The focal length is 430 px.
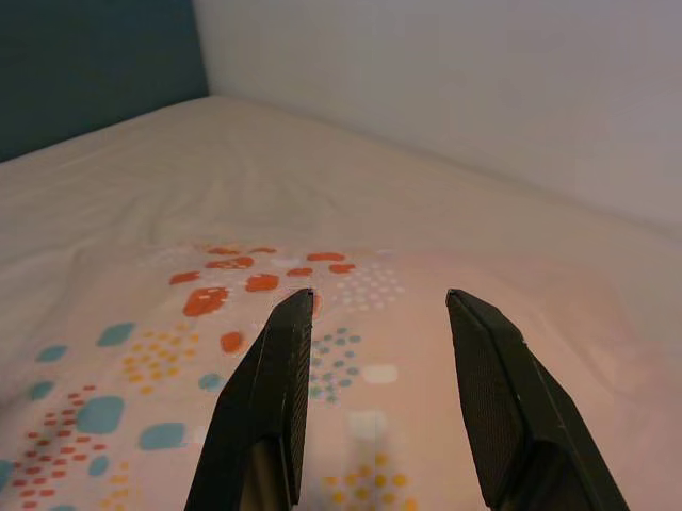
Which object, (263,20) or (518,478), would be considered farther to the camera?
(263,20)

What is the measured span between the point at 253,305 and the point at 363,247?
1.047 ft

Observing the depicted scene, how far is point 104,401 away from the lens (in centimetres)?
29.0

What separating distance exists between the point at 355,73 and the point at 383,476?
76.9cm

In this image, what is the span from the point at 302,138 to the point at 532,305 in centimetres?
66.9

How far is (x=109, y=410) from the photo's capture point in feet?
0.934

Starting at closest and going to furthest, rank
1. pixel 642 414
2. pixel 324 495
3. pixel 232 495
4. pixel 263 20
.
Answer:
1. pixel 232 495
2. pixel 324 495
3. pixel 642 414
4. pixel 263 20

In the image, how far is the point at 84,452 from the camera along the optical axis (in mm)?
267

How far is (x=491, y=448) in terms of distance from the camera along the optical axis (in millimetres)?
80

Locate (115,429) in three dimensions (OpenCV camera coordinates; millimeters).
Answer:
(-145, 116, 276)

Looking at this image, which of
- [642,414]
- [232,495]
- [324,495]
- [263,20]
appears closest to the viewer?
[232,495]

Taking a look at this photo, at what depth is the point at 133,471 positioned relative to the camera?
260 mm

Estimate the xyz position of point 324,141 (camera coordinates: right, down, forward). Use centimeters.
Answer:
(-3.4, -22.6, 90.3)

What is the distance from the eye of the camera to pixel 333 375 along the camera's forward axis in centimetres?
29.6

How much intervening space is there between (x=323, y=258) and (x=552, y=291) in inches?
8.01

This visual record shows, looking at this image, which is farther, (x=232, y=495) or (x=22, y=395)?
(x=22, y=395)

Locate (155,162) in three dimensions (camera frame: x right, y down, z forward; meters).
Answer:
(-0.363, -0.170, 0.843)

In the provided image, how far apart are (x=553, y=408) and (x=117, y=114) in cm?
104.3

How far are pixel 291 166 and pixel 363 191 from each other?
0.157 m

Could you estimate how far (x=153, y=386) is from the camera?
29.6 cm

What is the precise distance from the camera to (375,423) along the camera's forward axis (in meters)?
0.274

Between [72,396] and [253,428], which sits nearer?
[253,428]

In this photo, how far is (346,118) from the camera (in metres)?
0.915
